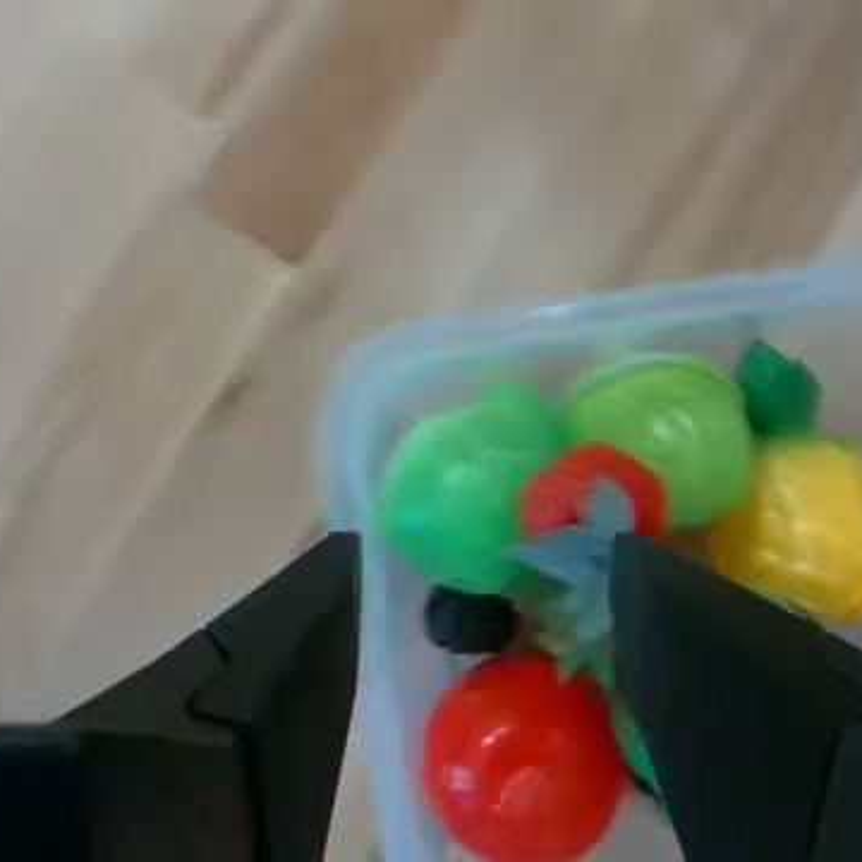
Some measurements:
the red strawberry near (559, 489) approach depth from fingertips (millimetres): 64
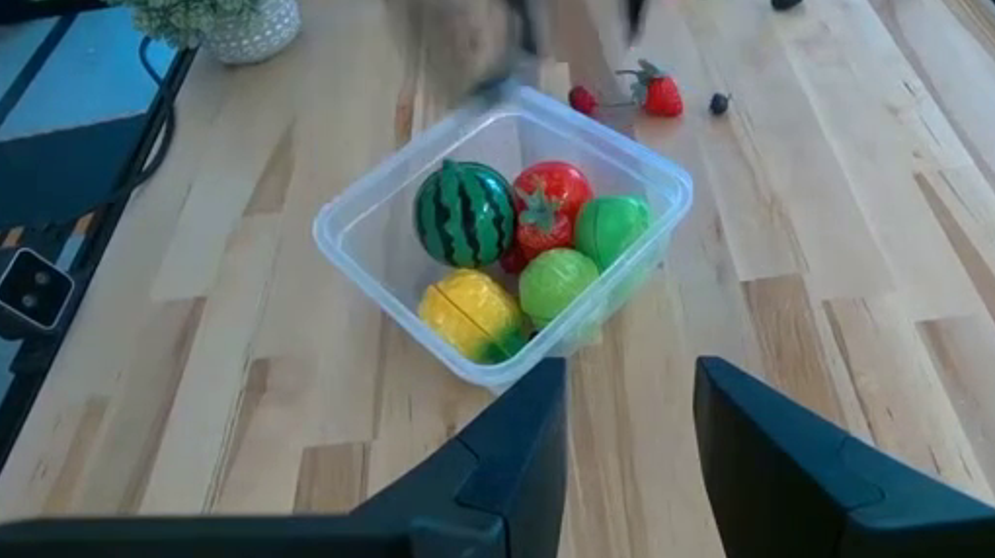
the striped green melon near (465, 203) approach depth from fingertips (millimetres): 267
